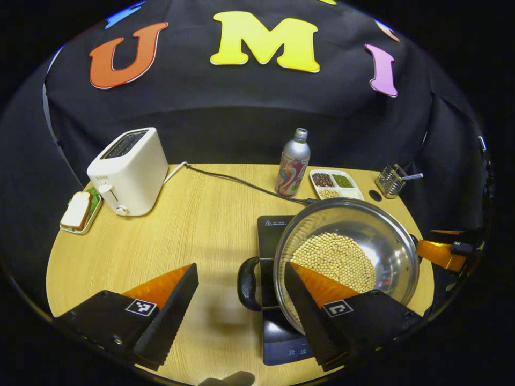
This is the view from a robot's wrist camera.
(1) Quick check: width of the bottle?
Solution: 48 mm
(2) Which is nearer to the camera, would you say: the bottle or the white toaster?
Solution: the white toaster
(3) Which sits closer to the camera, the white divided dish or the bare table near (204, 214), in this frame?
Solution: the bare table
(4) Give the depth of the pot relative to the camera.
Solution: 229 mm
